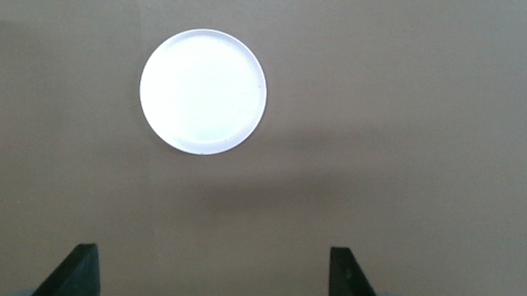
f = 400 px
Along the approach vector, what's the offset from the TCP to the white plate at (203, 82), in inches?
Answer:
Ignoring sideways offset, the white plate at (203, 82) is ahead of the fingertips along the gripper's axis by 17.3 in.
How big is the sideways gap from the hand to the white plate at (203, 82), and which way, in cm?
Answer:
Lining my fingers up with the white plate at (203, 82) takes a sideways move of 4.5 cm left.
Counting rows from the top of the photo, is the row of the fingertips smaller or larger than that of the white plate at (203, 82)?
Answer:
The row number is larger for the fingertips.
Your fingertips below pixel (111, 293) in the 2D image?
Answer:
No.
